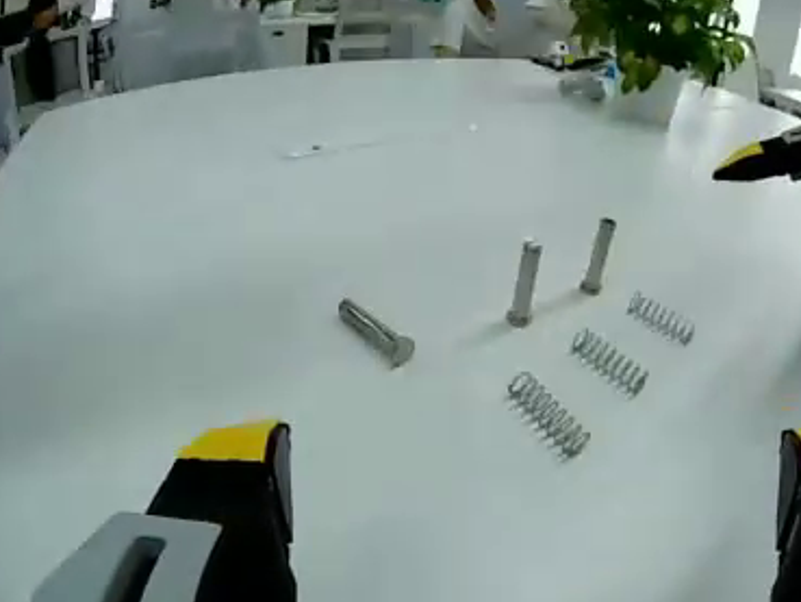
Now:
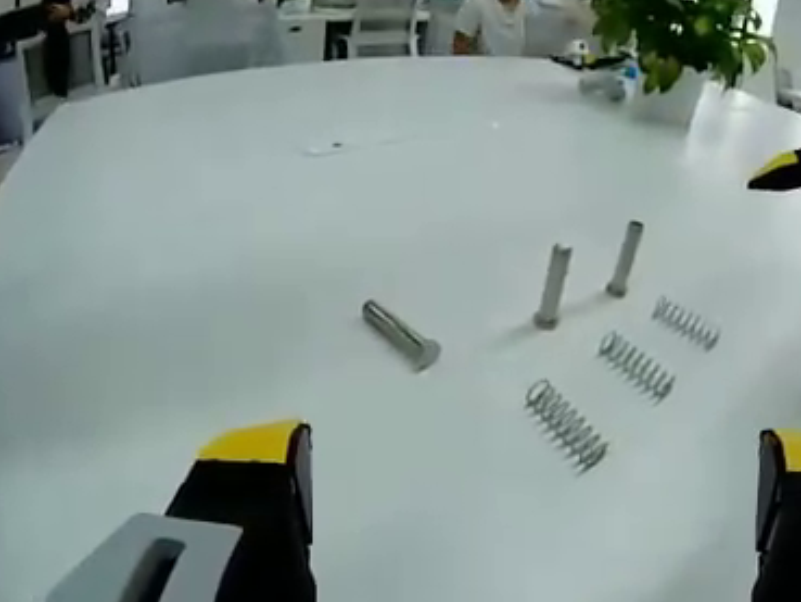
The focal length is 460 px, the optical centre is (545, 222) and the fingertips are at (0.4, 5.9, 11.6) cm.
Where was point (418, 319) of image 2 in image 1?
[391, 317]
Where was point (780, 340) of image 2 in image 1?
[753, 333]
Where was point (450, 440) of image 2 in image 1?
[427, 434]
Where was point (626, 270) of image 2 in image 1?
[599, 267]
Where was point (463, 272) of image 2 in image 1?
[438, 271]
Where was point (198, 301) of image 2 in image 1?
[180, 303]
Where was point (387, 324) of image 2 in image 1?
[363, 323]
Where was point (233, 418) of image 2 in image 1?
[214, 418]
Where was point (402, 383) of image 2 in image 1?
[378, 380]
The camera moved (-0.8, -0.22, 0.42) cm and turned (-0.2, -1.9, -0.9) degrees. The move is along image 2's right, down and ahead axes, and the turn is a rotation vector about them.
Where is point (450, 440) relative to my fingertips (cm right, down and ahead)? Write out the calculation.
In image 1: (427, 434)
Lens distortion: too large to triangulate
Depth by eye ~ 20.4 cm
Right of the camera ~ -4.6 cm
Down from the camera ~ 10.6 cm
Offset = (right, down, depth) - fingertips = (-4.6, 10.6, 20.4) - (0.4, 5.9, 11.6) = (-5.0, 4.7, 8.8) cm
Is that point where the fingertips would close? no
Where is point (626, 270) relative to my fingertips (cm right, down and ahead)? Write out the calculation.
In image 1: (599, 267)
Lens distortion: too large to triangulate
Depth by eye ~ 33.0 cm
Right of the camera = (x - centre x) * depth / focal length = (626 - 545) * 33.0 / 460 = 5.8 cm
Down from the camera = (y - centre y) * depth / focal length = (270 - 222) * 33.0 / 460 = 3.4 cm
Offset = (right, down, depth) - fingertips = (5.8, 3.4, 33.0) - (0.4, 5.9, 11.6) = (5.4, -2.5, 21.4) cm
Is that point where the fingertips would close? no
